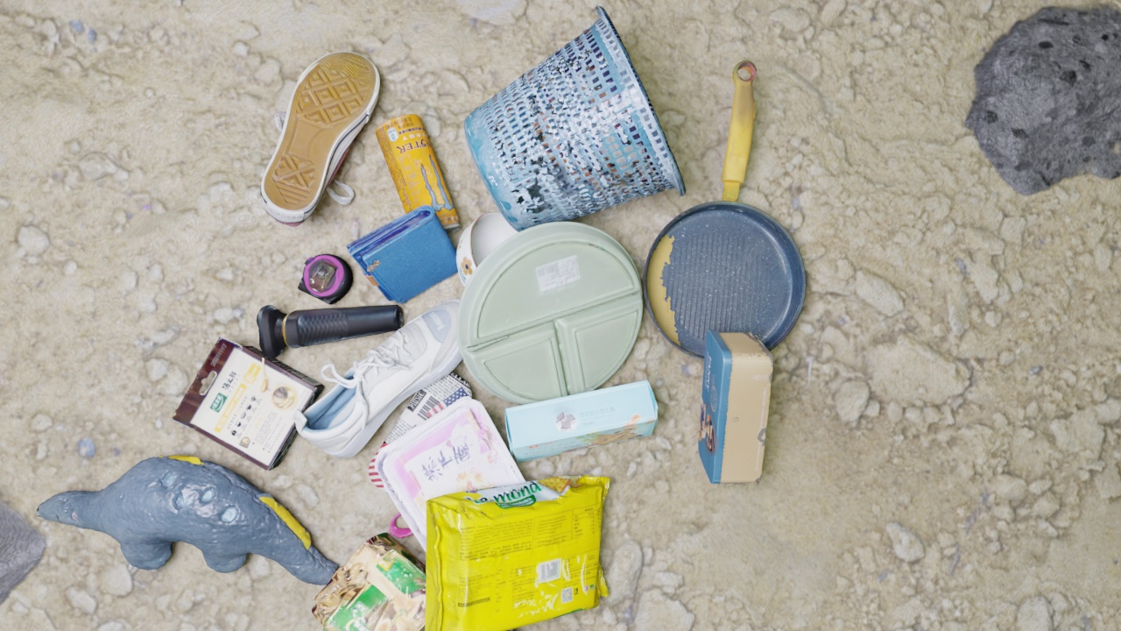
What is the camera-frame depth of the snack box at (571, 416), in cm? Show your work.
Edges: (507, 436), (657, 406)
Real size across the view ~ 18.0 cm
Apparent size = sqrt((657 - 507)**2 + (436 - 406)**2) = 153 px
Focal length ~ 800 px
Distance = focal length * real size / apparent size = 800 * 18.0 / 153 = 94.1 cm
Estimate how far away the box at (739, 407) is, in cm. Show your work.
Edges: (740, 332), (729, 483)
Real size across the view ~ 17.5 cm
Apparent size = sqrt((740 - 729)**2 + (483 - 332)**2) = 151 px
Distance = focal length * real size / apparent size = 800 * 17.5 / 151 = 92.7 cm
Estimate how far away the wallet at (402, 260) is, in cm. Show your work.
Edges: (364, 273), (444, 228)
Real size across the view ~ 10.6 cm
Apparent size = sqrt((444 - 364)**2 + (273 - 228)**2) = 92 px
Distance = focal length * real size / apparent size = 800 * 10.6 / 92 = 92.2 cm
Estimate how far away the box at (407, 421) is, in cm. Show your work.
Edges: (463, 377), (368, 475)
Real size across the view ~ 16.3 cm
Apparent size = sqrt((463 - 368)**2 + (475 - 377)**2) = 136 px
Distance = focal length * real size / apparent size = 800 * 16.3 / 136 = 95.9 cm
